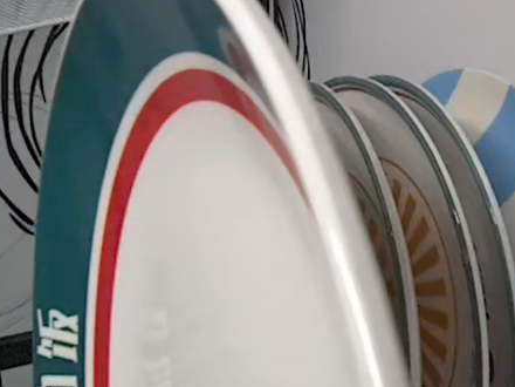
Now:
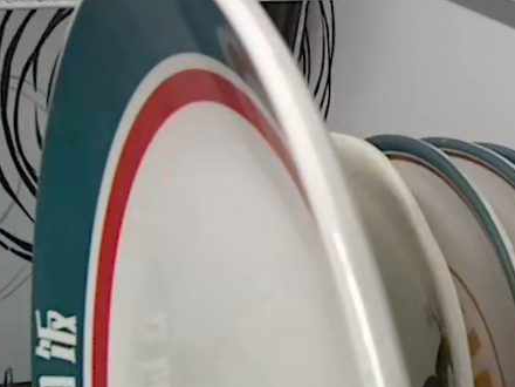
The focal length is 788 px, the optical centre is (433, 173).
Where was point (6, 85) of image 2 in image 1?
[19, 101]
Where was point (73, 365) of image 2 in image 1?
moved
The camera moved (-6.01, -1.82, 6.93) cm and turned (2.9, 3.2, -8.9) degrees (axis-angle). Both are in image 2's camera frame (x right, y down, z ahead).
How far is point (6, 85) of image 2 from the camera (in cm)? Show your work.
In image 1: (19, 101)
Lens distortion: small, but non-square pixels can throw off triangulation
Estimated depth ≈ 52.2 cm
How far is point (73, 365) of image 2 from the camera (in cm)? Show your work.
In image 1: it moved, so can't triangulate
Estimated depth ≈ 21.5 cm
